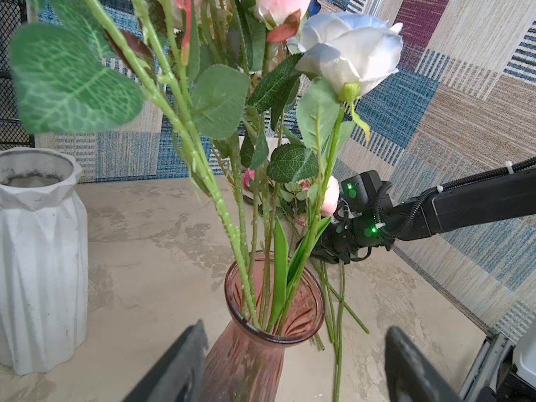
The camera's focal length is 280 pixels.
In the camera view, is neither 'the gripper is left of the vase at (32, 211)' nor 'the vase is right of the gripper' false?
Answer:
no
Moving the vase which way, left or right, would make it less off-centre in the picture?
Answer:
right
